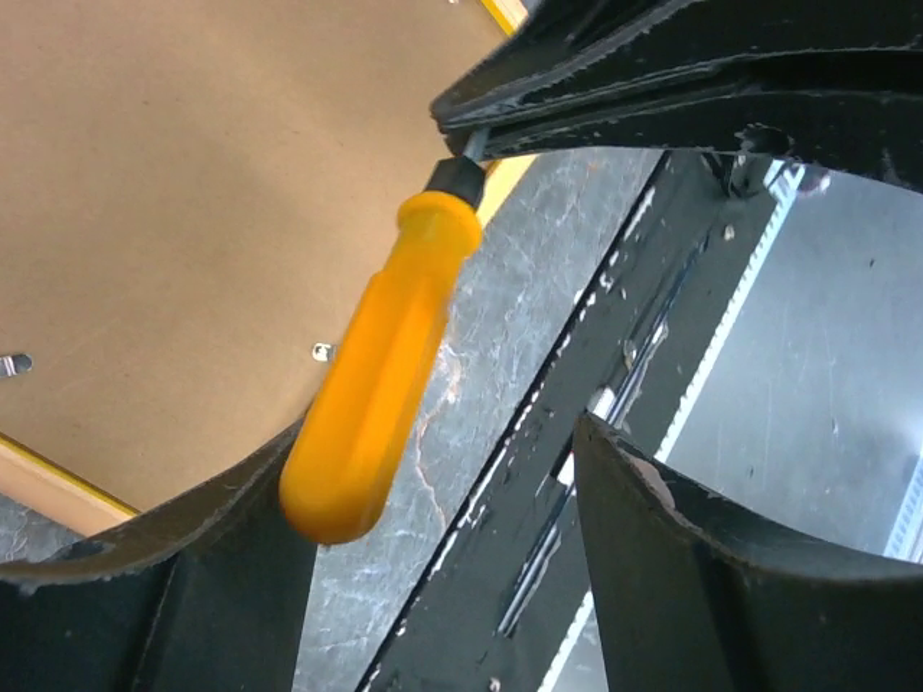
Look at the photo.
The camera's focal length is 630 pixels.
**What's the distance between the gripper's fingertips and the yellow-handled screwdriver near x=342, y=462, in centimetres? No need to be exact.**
5 cm, roughly.

